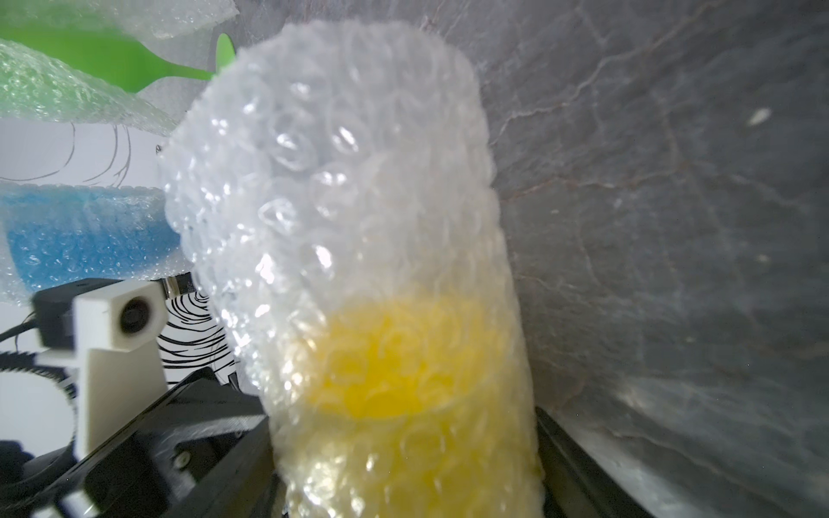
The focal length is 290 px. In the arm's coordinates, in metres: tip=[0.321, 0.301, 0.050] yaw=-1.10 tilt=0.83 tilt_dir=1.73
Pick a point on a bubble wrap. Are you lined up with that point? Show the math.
Bubble wrap: at (76, 232)
Where the gripper would land if it went straight down: (408, 423)
Offset right in the image ~ -0.284 m
Offset up in the image ~ 0.036 m
Image right, in the arm's axes = (cos(yaw), sin(yaw)) = (cos(-1.10), sin(-1.10)) = (0.454, -0.891)
Image up, in the arm's axes = (-sin(yaw), cos(yaw)) = (0.891, 0.454)
Move = offset right * image right + offset up * image up = -0.284 * (0.454, -0.891) + 0.036 * (0.891, 0.454) = (-0.097, 0.269) m
Target = tip + move = (0.321, 0.301) + (-0.097, 0.269) = (0.224, 0.570) m
Length of the move = sqrt((-0.097)**2 + 0.269**2) = 0.286 m
Lined up (within 0.02 m)? 0.286 >= 0.02, so no
